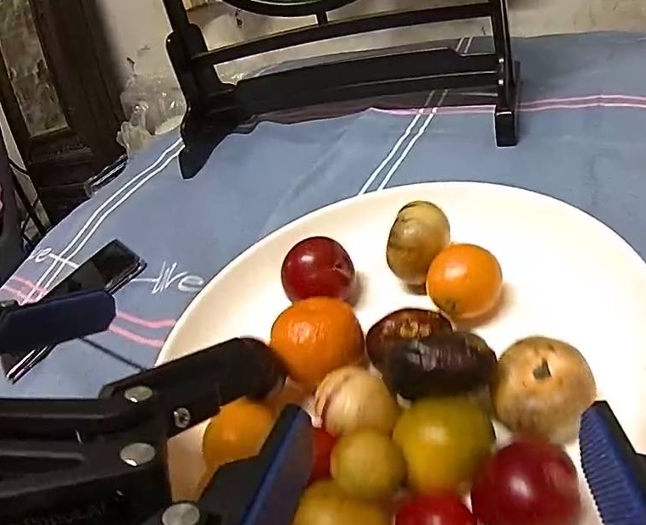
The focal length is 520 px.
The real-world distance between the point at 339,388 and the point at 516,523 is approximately 0.09 m.
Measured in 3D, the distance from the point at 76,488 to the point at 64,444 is 0.01 m.
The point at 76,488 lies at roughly 0.09 m from the camera.
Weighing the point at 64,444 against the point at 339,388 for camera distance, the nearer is the point at 64,444.
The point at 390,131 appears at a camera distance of 0.48 m.
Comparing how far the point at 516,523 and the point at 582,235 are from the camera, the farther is the point at 582,235.
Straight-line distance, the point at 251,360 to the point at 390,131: 0.32 m.
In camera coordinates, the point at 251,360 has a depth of 0.22 m.
